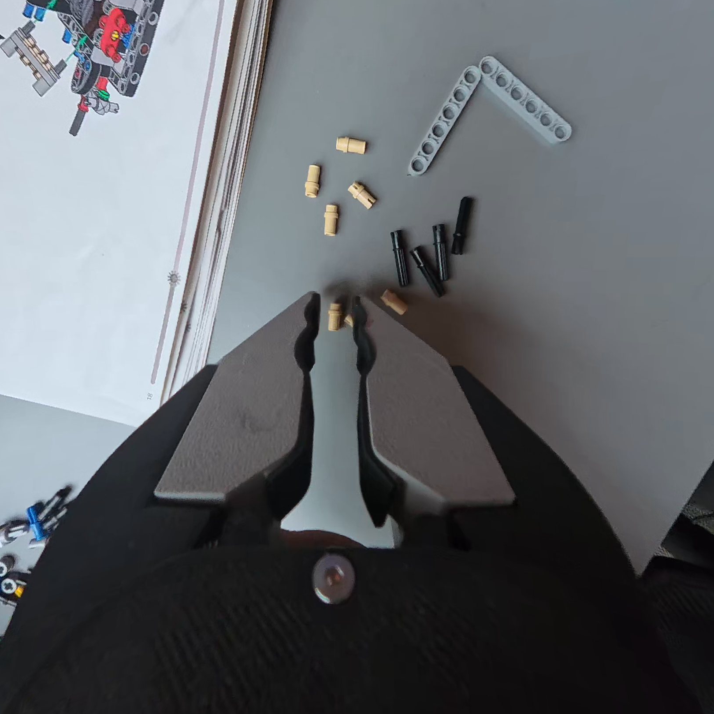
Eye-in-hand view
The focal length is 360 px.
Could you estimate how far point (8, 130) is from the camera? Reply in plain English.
Somewhere near 13.5 centimetres.
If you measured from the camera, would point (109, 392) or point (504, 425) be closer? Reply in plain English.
Point (504, 425) is closest.
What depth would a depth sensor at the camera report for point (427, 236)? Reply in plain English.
Close to 15.4 centimetres.
